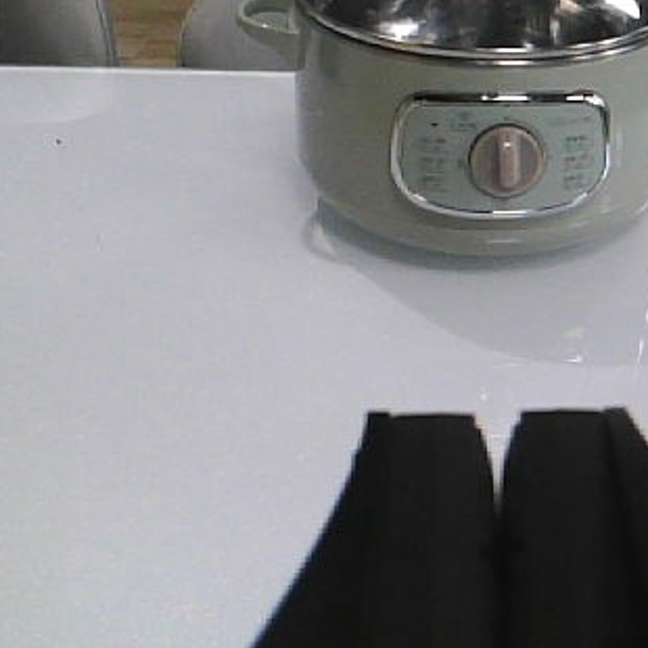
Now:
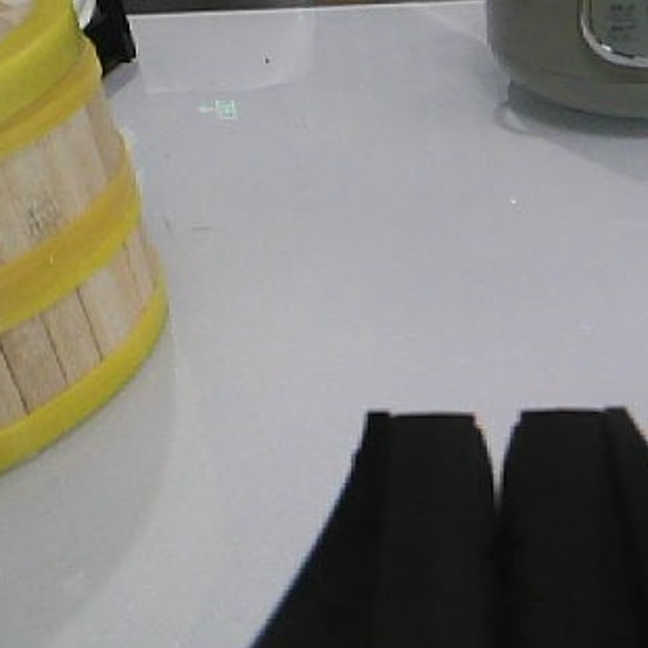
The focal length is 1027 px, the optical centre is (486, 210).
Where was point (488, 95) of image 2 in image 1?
[298, 203]
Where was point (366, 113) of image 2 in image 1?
[168, 223]
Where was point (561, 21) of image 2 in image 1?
[372, 162]
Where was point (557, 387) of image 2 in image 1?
hidden
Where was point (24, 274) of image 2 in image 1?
out of view
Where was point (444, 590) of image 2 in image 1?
on the gripper
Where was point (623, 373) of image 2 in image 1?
hidden
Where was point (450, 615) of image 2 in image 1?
on the gripper
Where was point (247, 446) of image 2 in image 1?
out of view
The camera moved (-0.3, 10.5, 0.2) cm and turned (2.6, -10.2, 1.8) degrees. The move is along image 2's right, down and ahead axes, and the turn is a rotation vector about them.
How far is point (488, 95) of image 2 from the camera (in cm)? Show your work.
Same point in image 1: (298, 203)
Lens distortion: small
Corrected for the turn = (298, 203) rotated by (-2.6, 10.2, -1.8) degrees = (483, 252)
Shift in y = 252 - 95 = 157 px
Pixels from centre = 252 - 210 = 42 px
Depth = (focal length * move down - pixels from centre * move ahead) / shift = (1027 * 10.5 - 42 * 0.2) / 157 = (10783.5 - 8.4) / 157 = 10775.1 / 157 = 68.6 cm
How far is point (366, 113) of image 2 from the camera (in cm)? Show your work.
Same point in image 1: (168, 223)
Lens distortion: small
Corrected for the turn = (168, 223) rotated by (-2.6, 10.2, -1.8) degrees = (361, 275)
Shift in y = 275 - 113 = 162 px
Pixels from centre = 275 - 210 = 65 px
Depth = (focal length * move down - pixels from centre * move ahead) / shift = (1027 * 10.5 - 65 * 0.2) / 162 = (10783.5 - 13) / 162 = 10770.5 / 162 = 66.5 cm
